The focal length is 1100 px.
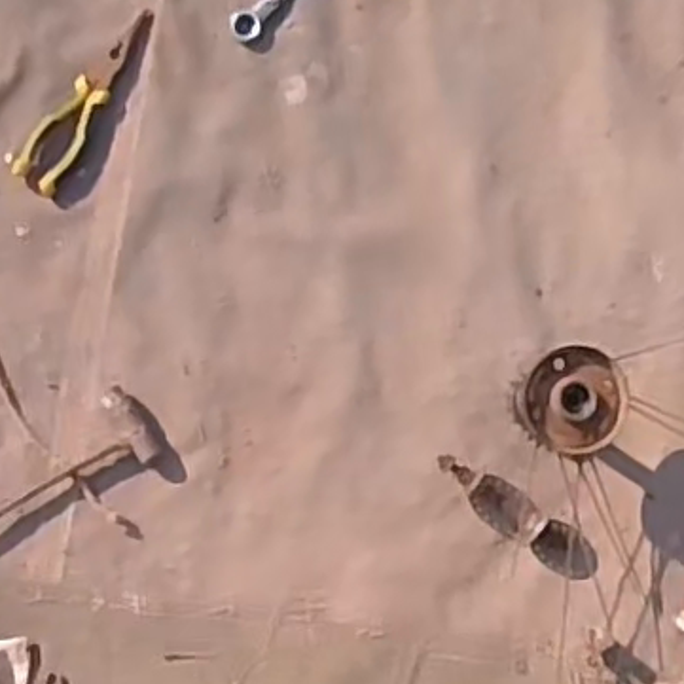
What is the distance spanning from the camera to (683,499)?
97.7 cm

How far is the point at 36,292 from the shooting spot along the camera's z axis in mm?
986

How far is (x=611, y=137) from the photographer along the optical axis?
1018mm

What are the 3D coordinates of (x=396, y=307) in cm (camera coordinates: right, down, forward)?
(4.8, -3.0, 98.8)

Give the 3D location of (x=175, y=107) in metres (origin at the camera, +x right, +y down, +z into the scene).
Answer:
(-0.150, -0.210, 0.999)

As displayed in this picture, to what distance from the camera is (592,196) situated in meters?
1.01

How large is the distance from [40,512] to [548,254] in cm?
50.8

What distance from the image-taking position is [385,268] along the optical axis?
39.03 inches

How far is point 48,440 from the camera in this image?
3.180 feet

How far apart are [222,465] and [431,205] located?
0.30 metres

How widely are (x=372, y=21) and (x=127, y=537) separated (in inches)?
20.17

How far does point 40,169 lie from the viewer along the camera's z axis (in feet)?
3.25

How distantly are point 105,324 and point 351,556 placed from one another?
0.987 feet

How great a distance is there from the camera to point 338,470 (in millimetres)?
974

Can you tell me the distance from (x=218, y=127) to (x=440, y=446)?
346mm

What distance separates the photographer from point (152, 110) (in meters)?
1.00

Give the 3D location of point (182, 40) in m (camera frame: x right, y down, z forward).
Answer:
(-0.144, -0.270, 1.008)

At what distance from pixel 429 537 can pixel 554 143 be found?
0.37m
